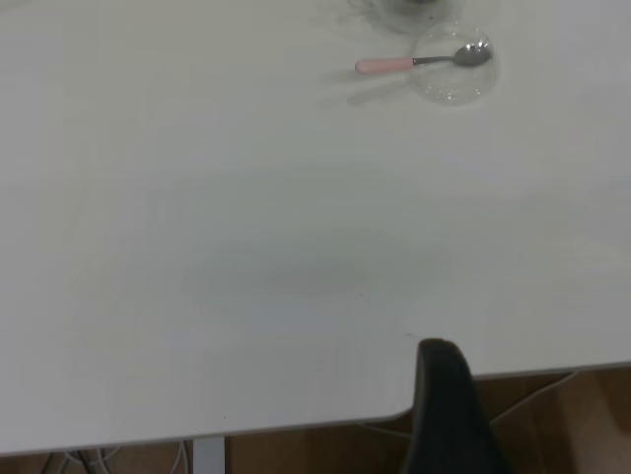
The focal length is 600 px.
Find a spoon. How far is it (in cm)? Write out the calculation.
Position in the image: (471, 54)
Opposite edges: (358, 72), (490, 52)
Size in pixels = sqrt((490 - 358)**2 + (72 - 52)**2) = 134 px
Physical size ~ 12.9 cm
Depth = focal length * physical size / size in pixels = 600 * 12.9 / 134 = 57.8 cm
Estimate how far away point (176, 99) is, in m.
0.570
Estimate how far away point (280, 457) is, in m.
1.185
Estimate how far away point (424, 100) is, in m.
0.564
